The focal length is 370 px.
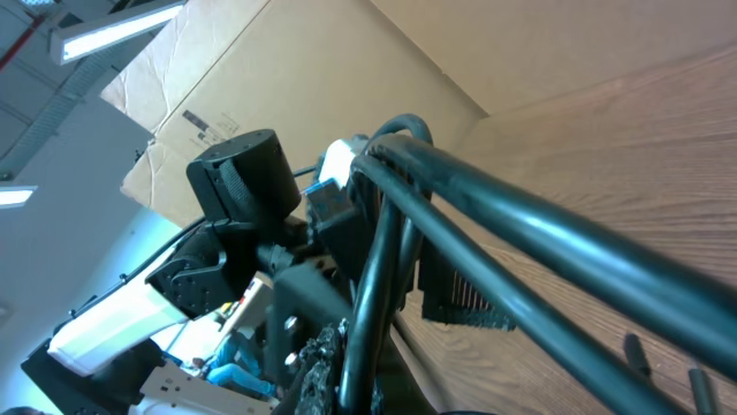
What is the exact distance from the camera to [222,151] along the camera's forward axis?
0.274m

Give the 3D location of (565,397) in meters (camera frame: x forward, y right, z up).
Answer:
(0.395, 0.214, -0.204)

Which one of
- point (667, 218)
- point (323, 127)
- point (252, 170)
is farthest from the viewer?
point (323, 127)

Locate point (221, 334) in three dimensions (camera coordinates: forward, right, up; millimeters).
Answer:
(3379, -1300, -1171)

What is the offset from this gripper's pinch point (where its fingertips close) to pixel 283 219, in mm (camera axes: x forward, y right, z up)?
(193, -62, 24)

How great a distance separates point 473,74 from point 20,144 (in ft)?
11.015

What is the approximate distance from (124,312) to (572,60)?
0.789 m

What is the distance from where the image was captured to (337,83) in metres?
1.016

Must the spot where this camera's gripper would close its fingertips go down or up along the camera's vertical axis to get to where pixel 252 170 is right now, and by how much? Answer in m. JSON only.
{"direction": "up", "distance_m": 0.060}

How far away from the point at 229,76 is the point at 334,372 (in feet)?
3.329

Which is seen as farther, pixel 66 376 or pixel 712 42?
pixel 712 42

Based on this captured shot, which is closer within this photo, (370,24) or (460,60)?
(460,60)

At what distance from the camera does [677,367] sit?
13.03 inches

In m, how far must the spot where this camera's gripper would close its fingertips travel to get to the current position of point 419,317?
0.669

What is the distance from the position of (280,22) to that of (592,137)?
0.789 meters

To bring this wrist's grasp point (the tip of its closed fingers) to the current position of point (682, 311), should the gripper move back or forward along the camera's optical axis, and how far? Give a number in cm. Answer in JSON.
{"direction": "back", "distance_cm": 5.9}

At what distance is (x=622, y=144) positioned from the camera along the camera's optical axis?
1.822ft

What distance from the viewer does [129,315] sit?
348 mm

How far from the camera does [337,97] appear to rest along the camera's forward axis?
1.018 metres

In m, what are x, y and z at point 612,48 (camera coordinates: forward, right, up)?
(0.616, 0.410, 0.260)

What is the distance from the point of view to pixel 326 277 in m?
0.222

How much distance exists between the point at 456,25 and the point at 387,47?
10.46 inches

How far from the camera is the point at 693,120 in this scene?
1.567 feet

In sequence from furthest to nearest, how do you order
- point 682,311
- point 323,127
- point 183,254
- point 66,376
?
point 323,127, point 66,376, point 183,254, point 682,311

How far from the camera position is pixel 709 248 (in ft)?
1.211

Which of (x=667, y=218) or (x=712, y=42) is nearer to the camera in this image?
(x=667, y=218)

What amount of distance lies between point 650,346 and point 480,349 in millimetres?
223
